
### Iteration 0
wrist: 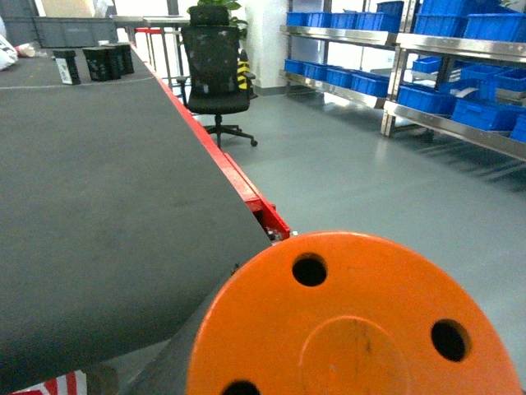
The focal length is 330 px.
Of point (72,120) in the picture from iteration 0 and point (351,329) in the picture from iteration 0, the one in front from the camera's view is point (351,329) in the picture from iteration 0.
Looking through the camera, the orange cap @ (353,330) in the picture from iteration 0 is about 73 millimeters away.

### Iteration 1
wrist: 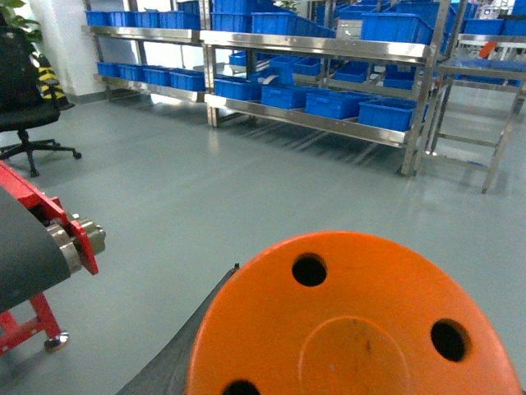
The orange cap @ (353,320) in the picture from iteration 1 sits 80 millimeters from the camera.
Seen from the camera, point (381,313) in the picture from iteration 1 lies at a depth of 80 millimeters.

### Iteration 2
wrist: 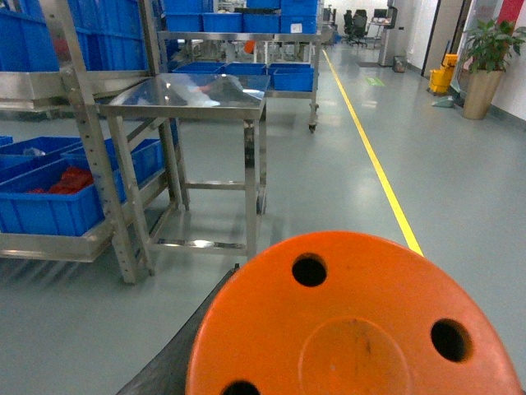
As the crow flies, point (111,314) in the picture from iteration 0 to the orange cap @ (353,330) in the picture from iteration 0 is 376 millimeters.

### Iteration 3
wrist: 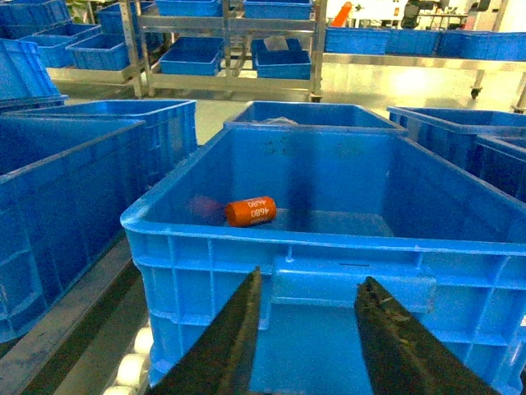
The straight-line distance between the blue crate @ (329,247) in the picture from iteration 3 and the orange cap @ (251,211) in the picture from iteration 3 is 365 millimeters.
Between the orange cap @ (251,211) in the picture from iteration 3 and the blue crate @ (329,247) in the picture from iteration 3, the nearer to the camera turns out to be the blue crate.
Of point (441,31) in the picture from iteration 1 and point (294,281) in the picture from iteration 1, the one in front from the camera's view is point (294,281) in the picture from iteration 1.
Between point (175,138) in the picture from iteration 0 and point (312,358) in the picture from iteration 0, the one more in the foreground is point (312,358) in the picture from iteration 0.
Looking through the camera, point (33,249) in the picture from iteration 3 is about 344 millimeters away.
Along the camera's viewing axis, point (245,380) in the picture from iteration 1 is 72 millimeters out.
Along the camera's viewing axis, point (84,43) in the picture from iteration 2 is 1238 millimeters out.
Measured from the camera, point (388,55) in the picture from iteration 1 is 2126 millimeters away.
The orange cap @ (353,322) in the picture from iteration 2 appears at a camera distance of 72 millimeters.
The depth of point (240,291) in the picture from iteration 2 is 77 millimeters.
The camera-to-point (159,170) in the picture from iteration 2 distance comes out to 1999 millimeters.
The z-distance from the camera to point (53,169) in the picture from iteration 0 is 679 millimeters.
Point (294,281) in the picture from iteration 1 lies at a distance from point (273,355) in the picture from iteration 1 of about 19 millimeters.
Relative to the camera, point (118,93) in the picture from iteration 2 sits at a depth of 1282 millimeters.
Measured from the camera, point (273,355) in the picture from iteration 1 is 75 millimeters away.
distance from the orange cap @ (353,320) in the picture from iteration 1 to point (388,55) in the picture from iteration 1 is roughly 2400 millimeters
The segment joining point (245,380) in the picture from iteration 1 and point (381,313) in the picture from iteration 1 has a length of 36 millimeters.
